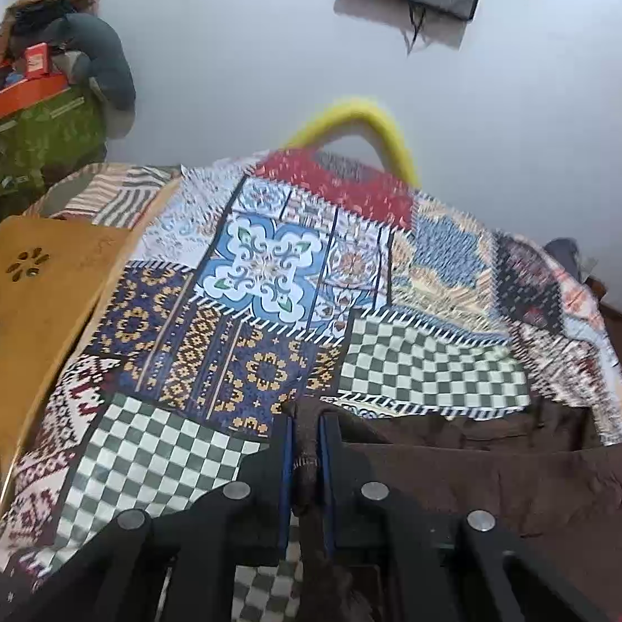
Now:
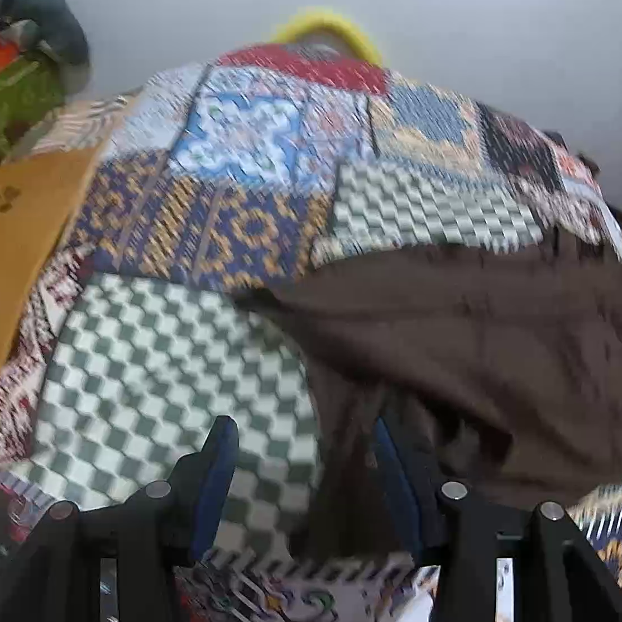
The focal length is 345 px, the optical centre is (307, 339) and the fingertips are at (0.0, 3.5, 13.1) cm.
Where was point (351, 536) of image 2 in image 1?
out of view
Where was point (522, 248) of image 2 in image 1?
[507, 414]
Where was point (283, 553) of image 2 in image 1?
out of view
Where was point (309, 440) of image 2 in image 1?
[288, 580]
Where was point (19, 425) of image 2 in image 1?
[39, 511]
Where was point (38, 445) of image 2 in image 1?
[58, 536]
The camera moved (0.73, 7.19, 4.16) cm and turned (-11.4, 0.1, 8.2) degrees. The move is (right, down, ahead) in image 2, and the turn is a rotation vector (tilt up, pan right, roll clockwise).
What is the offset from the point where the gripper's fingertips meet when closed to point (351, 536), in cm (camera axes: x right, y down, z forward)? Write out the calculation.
Match in image 1: out of view, so can't triangulate
Estimated depth ≈ 14.0 cm
Right of the camera ≈ 2.0 cm
Down from the camera ≈ 9.1 cm
Offset = (right, down, depth) - fingertips = (2.0, 9.1, 14.0) - (0.0, 3.5, 13.1) = (2.0, 5.6, 0.9) cm
Would closing now pinch that exact spot? no
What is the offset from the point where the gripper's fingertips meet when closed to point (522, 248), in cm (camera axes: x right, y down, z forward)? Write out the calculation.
Match in image 1: (507, 414)
Lens distortion: too large to triangulate
Estimated depth ≈ 25.8 cm
Right of the camera ≈ 19.4 cm
Down from the camera ≈ -8.2 cm
Offset = (right, down, depth) - fingertips = (19.4, -8.2, 25.8) - (0.0, 3.5, 13.1) = (19.4, -11.7, 12.7) cm
Would closing now pinch that exact spot? no
